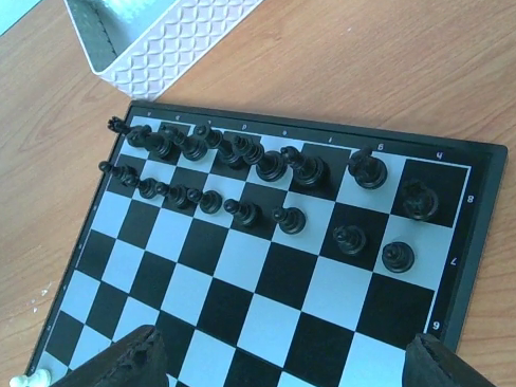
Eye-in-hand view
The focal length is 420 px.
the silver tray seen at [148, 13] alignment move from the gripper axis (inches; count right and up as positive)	(-5.3, 2.1)
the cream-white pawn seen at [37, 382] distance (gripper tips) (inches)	11.0
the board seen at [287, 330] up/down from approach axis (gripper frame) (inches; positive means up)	-3.6
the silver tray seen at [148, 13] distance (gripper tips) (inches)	15.3
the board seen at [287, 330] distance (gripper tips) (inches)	5.3
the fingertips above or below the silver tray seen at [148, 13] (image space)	below
